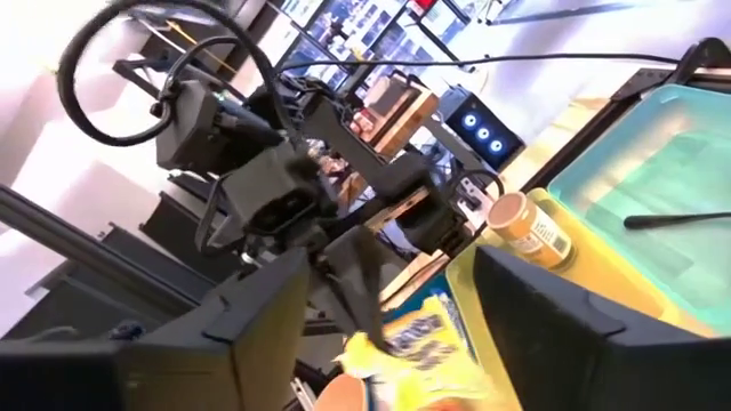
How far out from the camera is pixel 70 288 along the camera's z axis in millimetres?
2639

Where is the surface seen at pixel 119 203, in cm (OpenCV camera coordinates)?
(-244.9, 1.3, 369.4)

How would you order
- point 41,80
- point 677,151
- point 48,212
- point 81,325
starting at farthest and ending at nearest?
point 41,80, point 81,325, point 48,212, point 677,151

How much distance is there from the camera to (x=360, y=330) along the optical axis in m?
0.228

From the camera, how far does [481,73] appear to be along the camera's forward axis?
354.1cm

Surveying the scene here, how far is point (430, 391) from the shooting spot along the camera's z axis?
0.620 ft

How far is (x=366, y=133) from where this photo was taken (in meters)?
1.905

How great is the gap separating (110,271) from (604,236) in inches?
27.06

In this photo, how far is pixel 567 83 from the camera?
7.521 feet

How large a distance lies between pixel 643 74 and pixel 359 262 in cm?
56.8

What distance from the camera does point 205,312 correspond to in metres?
0.068

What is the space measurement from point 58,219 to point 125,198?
3758 millimetres

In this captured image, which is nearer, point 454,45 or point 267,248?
point 267,248

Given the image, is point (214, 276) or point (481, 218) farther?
point (214, 276)

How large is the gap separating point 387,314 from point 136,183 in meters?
3.957

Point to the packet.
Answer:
[414,338]

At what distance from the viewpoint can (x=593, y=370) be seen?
2.55 inches

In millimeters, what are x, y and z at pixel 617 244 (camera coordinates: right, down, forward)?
(304, 51, 441)
